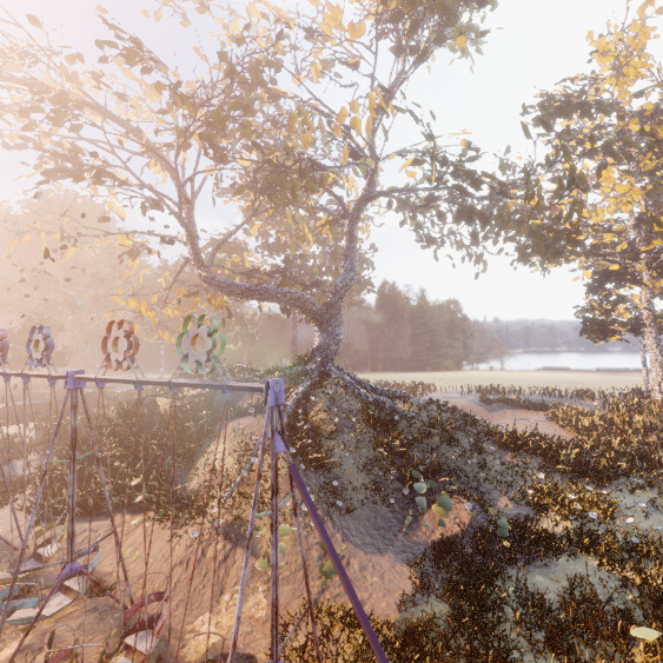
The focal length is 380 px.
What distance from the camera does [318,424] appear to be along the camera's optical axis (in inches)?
709

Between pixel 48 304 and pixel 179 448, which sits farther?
pixel 48 304

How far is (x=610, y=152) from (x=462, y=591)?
29.9 metres

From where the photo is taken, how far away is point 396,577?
11846mm

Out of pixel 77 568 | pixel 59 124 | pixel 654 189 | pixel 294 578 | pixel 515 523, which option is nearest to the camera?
pixel 77 568

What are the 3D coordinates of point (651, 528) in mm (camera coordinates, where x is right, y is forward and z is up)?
(10575, 12213, -6489)

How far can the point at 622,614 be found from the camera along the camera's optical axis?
8901mm

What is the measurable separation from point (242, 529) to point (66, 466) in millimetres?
11564

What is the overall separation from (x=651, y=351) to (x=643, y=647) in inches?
1204

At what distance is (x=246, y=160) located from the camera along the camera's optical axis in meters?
21.4

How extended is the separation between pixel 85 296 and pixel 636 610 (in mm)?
66323

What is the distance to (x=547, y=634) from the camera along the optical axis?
331 inches

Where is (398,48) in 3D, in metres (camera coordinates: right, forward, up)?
(4.13, 22.62, 17.32)

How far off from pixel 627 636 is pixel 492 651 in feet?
10.2

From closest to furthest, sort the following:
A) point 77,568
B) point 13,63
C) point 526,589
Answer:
point 77,568 → point 526,589 → point 13,63

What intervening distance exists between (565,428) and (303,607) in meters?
25.8

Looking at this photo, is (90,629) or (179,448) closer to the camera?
(90,629)

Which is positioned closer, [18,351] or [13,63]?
[13,63]

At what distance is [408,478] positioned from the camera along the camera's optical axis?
15.7 m

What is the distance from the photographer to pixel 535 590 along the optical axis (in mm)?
10408

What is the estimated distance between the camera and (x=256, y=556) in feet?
39.6

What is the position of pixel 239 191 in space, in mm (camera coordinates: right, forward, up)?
(-4925, 20326, 7549)

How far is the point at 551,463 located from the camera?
1731 cm
